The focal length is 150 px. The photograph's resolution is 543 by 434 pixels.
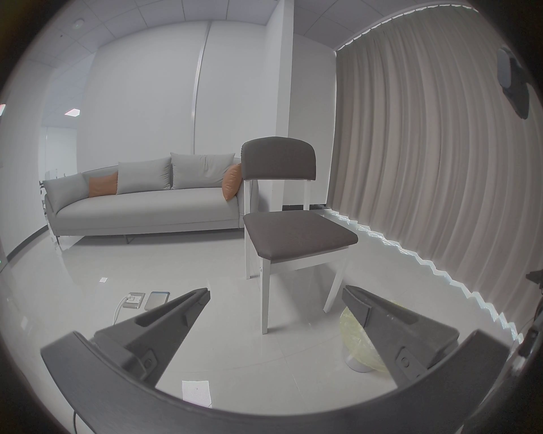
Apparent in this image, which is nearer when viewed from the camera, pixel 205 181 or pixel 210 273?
pixel 210 273

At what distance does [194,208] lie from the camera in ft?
3.548

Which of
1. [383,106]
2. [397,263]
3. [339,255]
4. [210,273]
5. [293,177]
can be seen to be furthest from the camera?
[383,106]

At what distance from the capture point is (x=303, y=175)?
72.4cm

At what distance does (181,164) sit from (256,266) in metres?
1.284

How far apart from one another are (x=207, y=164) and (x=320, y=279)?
4.909 feet

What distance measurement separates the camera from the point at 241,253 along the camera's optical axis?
3.686ft

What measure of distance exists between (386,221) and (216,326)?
184.1cm

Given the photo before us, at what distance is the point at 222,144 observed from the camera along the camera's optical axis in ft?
5.443

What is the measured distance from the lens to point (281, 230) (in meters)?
0.516

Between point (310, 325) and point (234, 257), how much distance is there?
27.67 inches

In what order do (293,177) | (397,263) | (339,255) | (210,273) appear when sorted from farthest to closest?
(397,263), (210,273), (293,177), (339,255)

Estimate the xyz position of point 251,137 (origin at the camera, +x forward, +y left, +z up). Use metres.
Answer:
(1.696, 0.256, 1.023)

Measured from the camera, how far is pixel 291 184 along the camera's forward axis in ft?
6.928

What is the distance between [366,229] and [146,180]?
8.633 feet

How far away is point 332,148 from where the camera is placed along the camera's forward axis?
2124 millimetres

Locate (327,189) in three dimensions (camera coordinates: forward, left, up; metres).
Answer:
(2.346, -0.930, 0.479)

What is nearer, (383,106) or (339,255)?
(339,255)

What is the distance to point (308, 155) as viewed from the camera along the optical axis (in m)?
0.705

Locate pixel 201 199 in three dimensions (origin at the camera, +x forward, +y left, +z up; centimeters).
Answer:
(110.1, 56.6, 14.9)

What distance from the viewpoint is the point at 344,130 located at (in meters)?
1.838

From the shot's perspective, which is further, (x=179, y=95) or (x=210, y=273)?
(x=179, y=95)

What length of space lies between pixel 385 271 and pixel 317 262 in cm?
87.9
